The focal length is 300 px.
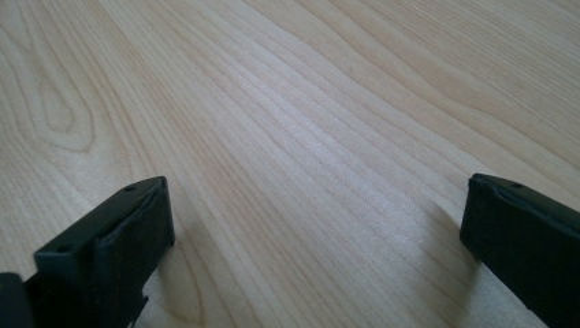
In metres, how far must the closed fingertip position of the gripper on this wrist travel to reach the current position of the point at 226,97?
0.050

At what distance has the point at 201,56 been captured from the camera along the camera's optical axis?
13.4 centimetres

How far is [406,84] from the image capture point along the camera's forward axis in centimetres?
12.7

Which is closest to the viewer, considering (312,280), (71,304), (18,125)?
(71,304)

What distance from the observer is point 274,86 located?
0.413 ft

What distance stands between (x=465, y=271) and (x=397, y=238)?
0.023 metres

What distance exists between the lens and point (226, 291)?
3.55 inches

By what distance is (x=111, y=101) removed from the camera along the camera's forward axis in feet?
0.399

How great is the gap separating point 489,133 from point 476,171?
0.019m

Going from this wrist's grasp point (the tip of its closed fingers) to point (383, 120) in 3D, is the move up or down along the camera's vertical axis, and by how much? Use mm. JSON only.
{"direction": "up", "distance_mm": 24}

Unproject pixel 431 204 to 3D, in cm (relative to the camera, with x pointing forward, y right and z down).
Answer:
(10.3, 5.0, 1.4)

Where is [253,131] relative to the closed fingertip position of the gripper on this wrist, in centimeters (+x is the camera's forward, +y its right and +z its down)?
(0.4, -2.3, -1.9)

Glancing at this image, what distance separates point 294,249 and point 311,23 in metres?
0.107

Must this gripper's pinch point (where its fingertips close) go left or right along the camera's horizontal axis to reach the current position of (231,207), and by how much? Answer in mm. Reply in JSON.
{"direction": "left", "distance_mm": 29}

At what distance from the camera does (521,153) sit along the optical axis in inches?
4.44

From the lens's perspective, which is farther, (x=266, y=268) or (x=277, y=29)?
(x=277, y=29)

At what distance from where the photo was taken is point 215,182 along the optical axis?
10.6cm

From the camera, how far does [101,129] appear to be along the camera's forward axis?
0.116 metres

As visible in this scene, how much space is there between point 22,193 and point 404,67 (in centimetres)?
15.7

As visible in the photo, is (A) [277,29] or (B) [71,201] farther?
(A) [277,29]

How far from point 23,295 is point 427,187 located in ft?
0.356

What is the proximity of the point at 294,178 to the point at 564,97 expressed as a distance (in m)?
0.120

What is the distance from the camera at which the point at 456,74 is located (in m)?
0.130

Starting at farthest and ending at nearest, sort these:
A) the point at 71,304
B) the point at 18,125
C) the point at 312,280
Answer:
the point at 18,125 → the point at 312,280 → the point at 71,304

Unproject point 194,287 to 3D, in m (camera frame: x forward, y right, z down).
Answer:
(0.091, -0.029, 0.038)

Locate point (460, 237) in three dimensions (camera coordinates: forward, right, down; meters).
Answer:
(0.096, 0.055, 0.024)

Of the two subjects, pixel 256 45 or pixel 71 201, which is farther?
pixel 256 45
